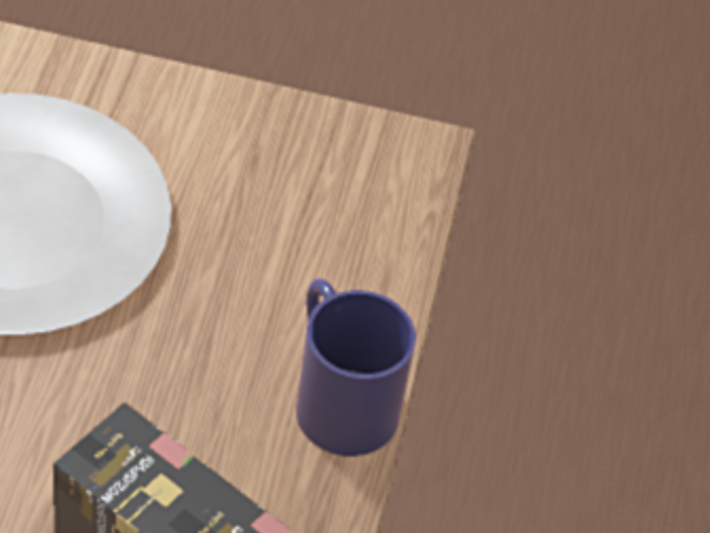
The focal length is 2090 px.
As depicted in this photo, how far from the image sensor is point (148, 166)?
1547 millimetres

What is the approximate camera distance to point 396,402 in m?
1.395

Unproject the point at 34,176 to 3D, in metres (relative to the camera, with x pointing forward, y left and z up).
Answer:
(1.543, 0.236, 0.066)

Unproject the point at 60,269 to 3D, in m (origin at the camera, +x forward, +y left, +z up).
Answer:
(1.491, 0.210, -0.002)

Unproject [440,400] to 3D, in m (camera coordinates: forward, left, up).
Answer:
(2.551, -0.105, -0.164)

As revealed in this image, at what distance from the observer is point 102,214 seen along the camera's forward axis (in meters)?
1.527

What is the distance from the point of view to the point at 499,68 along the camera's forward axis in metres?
2.914

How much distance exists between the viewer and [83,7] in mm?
2905

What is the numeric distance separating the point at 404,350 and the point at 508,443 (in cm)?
114.2

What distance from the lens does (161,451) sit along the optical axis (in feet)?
4.266

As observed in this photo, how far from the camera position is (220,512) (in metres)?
1.277

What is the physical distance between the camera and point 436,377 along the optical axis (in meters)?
2.572

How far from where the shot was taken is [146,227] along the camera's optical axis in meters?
1.513
